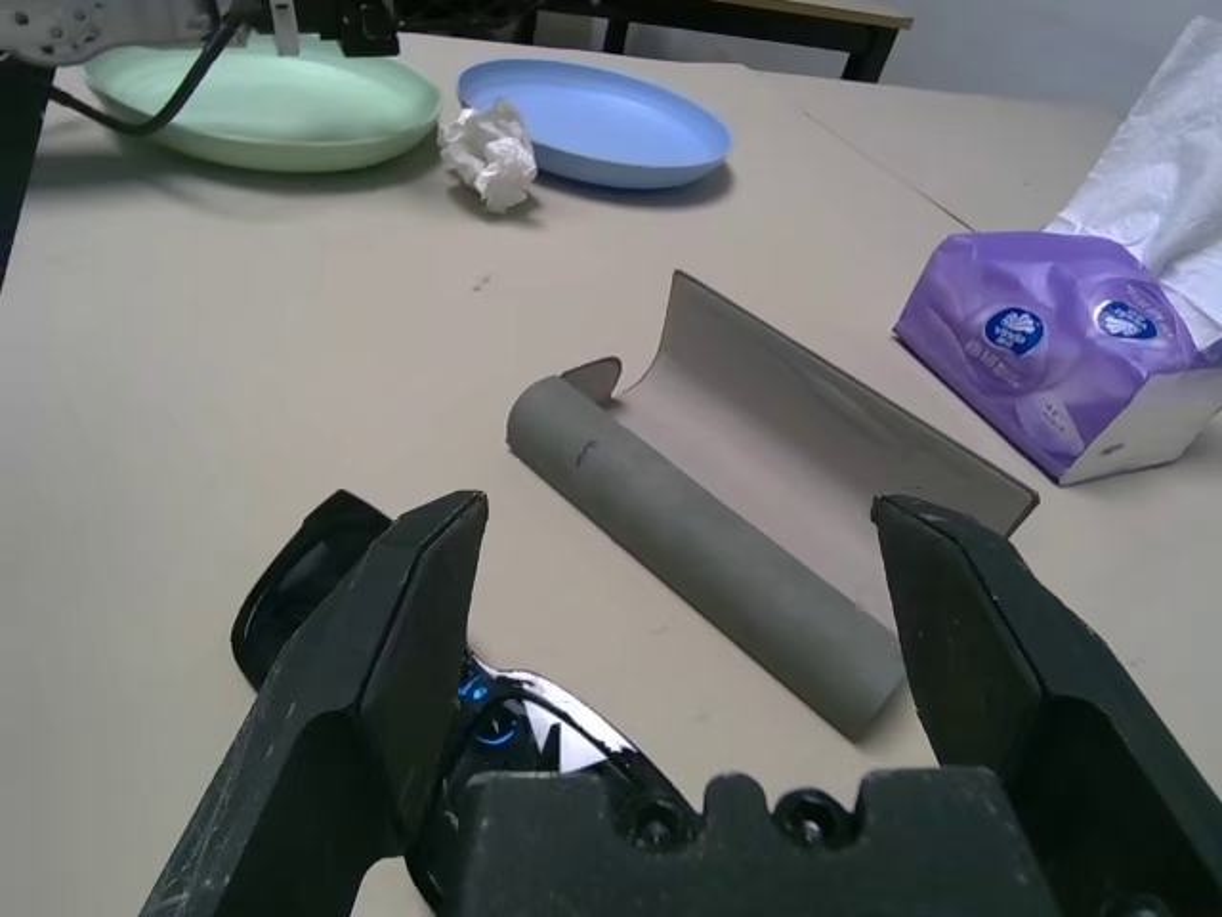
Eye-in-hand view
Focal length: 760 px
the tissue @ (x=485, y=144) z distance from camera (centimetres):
40.4
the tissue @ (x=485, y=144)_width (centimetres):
4.7
